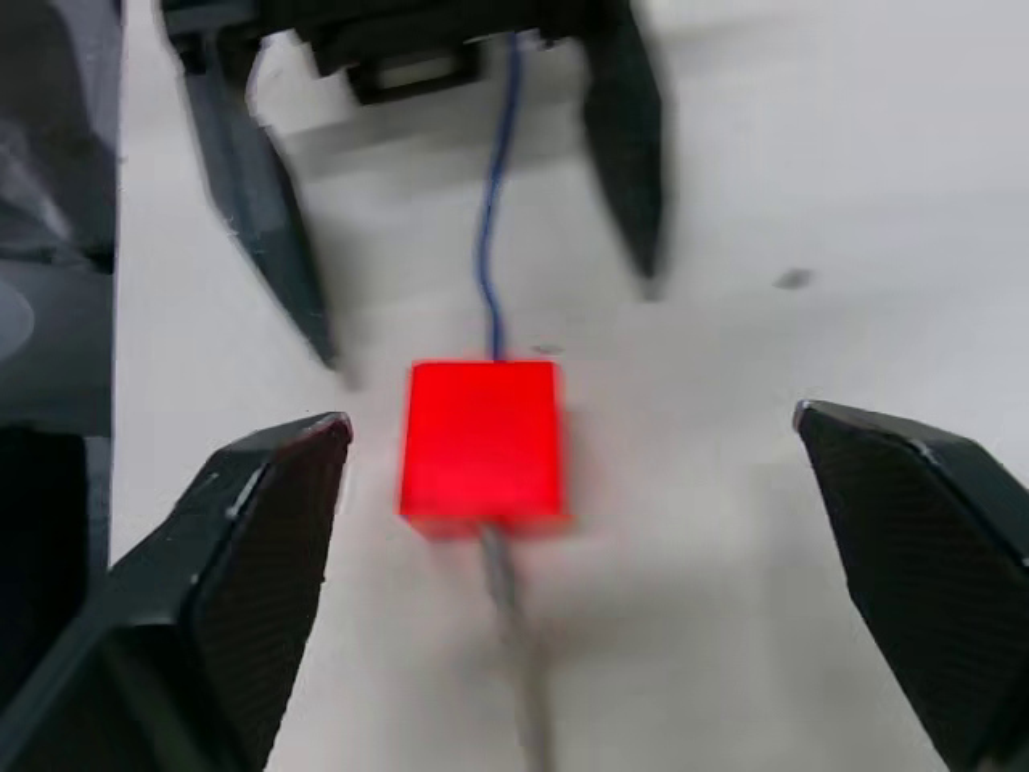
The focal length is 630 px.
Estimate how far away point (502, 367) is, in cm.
12.0
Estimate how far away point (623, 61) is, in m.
0.141
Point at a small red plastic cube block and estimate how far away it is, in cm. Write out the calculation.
Pixel: (484, 418)
Endpoints: (481, 363), (484, 524)
Apparent span = sqrt((484 - 481)^2 + (524 - 363)^2) = 161 px
Physical span: about 3.0 cm
Distance from the camera = focal length * physical span / apparent span = 630 * 3.0 / 161 = 11.7 cm
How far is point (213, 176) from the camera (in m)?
0.132
